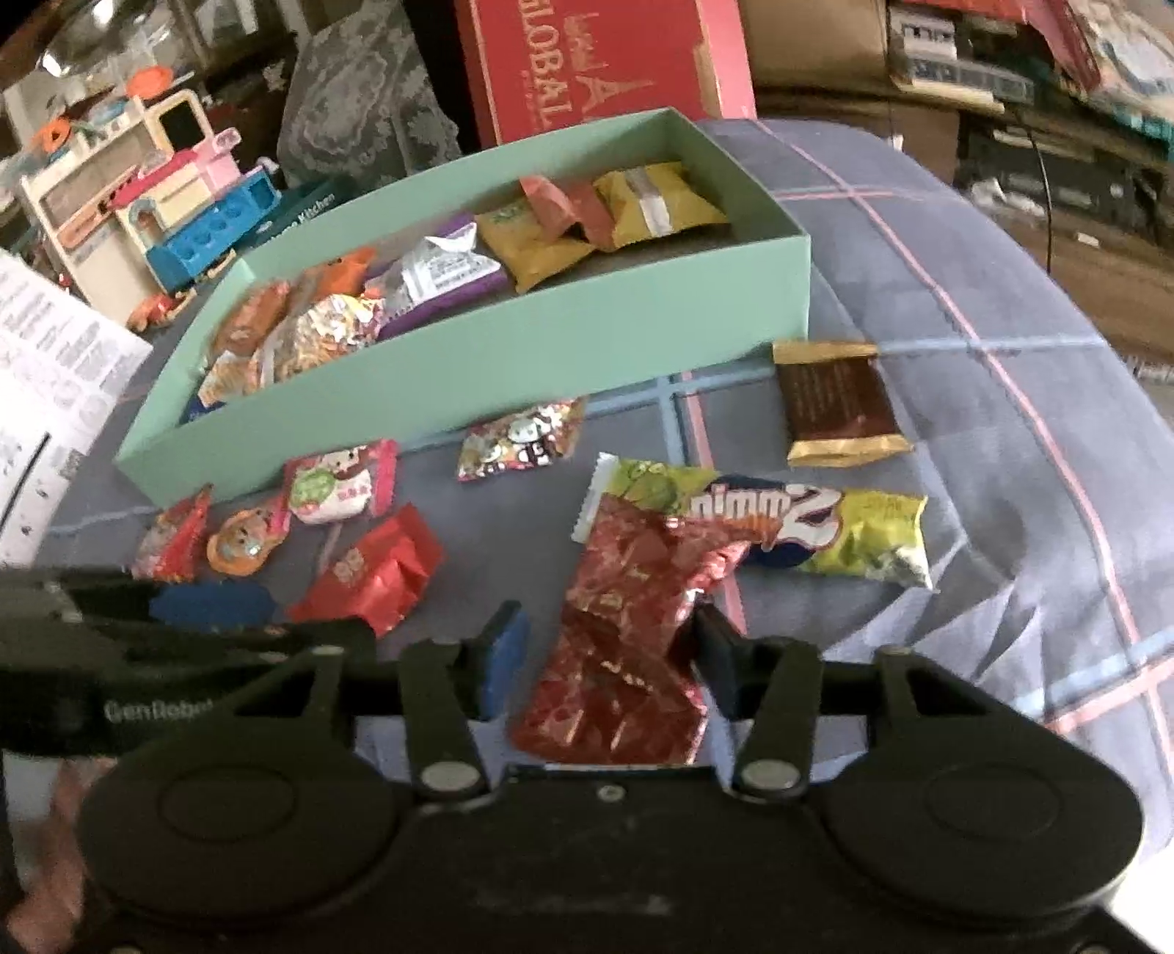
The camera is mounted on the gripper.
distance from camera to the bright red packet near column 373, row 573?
0.183 meters

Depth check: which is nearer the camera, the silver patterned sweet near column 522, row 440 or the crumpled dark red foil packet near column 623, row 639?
the crumpled dark red foil packet

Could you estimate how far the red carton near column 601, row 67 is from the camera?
0.506 meters

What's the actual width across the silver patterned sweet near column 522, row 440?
0.025 meters

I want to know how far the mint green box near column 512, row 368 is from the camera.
0.226 meters

